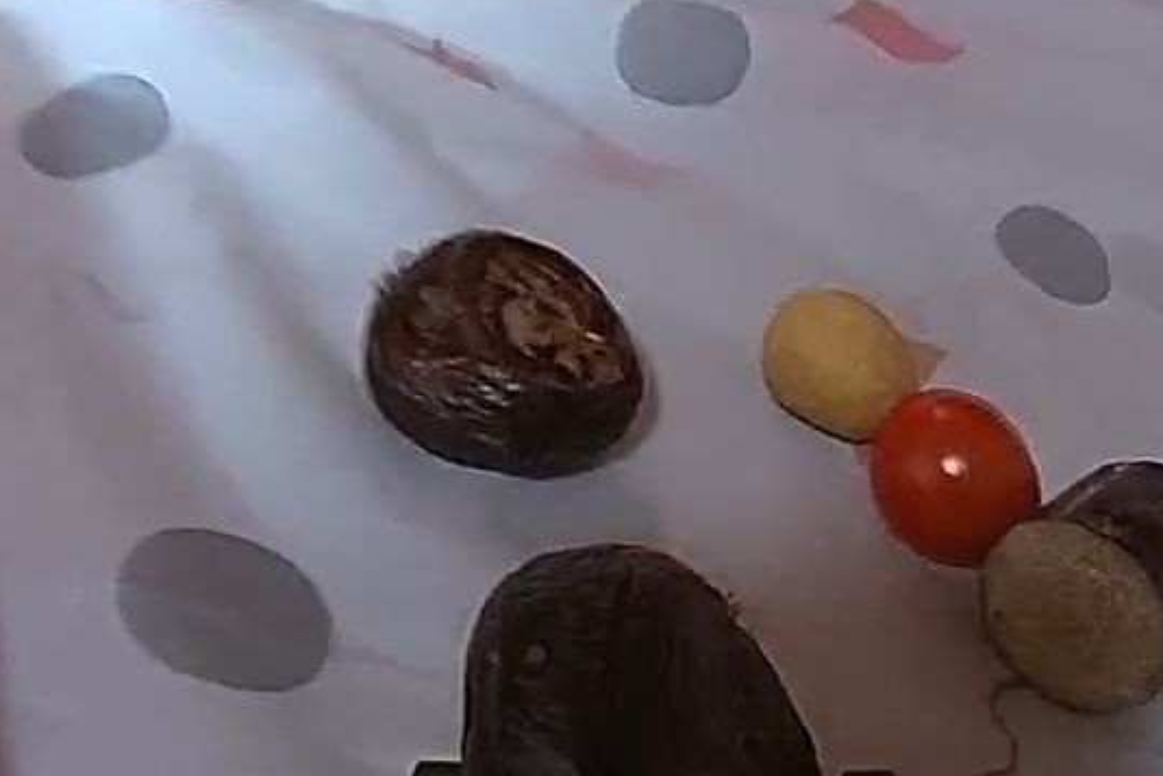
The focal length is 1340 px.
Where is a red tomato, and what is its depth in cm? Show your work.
Pixel: (955, 474)
Edges: (886, 531), (1005, 417)
Size in the image = √((1005 - 886)² + (531 - 417)²) = 165 px
True size ≈ 2.8 cm
Depth = focal length × true size / size in the image = 1340 × 2.8 / 165 = 22.7 cm
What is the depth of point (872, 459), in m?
0.223
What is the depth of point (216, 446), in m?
0.197
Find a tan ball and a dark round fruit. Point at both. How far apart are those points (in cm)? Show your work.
Tan ball: pixel (835, 361), depth ≈ 23.0 cm
Dark round fruit: pixel (509, 355), depth ≈ 20.2 cm
Offset across the image ≈ 5.3 cm
Depth offset = 23.0 - 20.2 = 2.8 cm
Distance = √(offset across the image² + depth offset²) = √(5.3² + 2.8²) = 6.0 cm
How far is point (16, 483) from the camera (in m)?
0.181
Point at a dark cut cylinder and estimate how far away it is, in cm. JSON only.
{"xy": [1107, 616], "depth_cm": 19.3}
